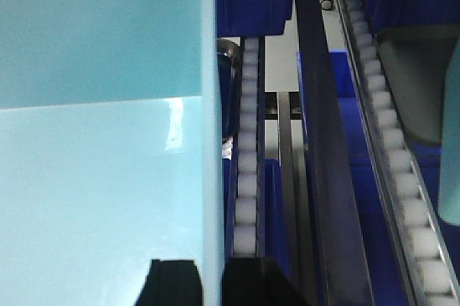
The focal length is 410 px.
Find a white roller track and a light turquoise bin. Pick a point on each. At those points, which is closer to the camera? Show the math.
White roller track: pixel (245, 236), depth ~ 42.9 cm
Light turquoise bin: pixel (80, 135), depth ~ 22.4 cm
Comparison: 22.4 < 42.9
Closer: light turquoise bin
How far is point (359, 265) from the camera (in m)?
0.368
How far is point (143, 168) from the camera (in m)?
0.221
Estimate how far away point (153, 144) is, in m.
0.225
